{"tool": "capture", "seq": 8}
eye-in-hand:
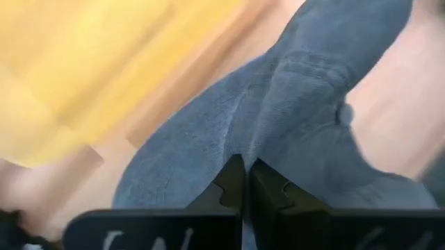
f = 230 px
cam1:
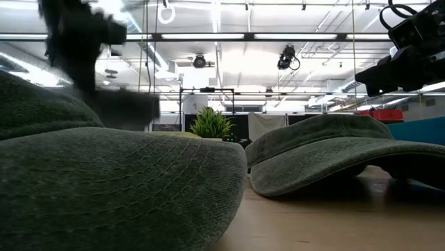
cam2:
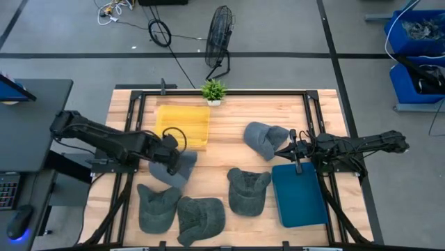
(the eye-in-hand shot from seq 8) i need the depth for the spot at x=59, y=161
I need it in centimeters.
Somewhere near 21.2 centimetres.
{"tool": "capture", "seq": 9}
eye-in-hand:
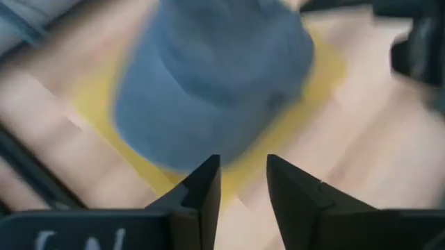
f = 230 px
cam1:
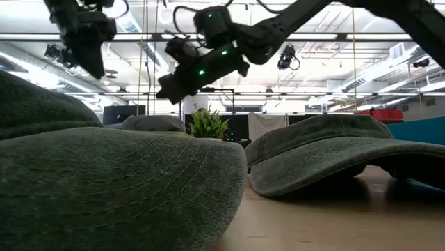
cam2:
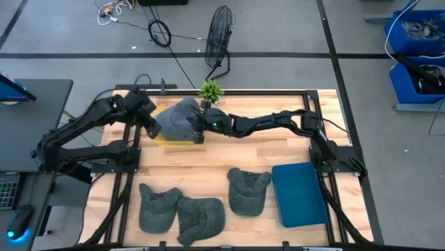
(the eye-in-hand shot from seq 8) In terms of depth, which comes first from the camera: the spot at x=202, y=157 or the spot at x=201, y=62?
That would be the spot at x=202, y=157.
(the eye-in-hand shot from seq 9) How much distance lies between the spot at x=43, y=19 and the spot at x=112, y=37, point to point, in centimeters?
~7.5 centimetres
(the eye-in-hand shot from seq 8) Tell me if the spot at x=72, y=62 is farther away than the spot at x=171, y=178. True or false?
True.
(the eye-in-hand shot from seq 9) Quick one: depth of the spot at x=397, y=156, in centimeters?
I'd say 32.9 centimetres.
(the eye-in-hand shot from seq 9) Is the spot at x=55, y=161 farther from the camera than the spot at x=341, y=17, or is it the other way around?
The spot at x=341, y=17 is the farther one.
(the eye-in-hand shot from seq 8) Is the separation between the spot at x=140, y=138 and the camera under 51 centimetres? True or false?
True.
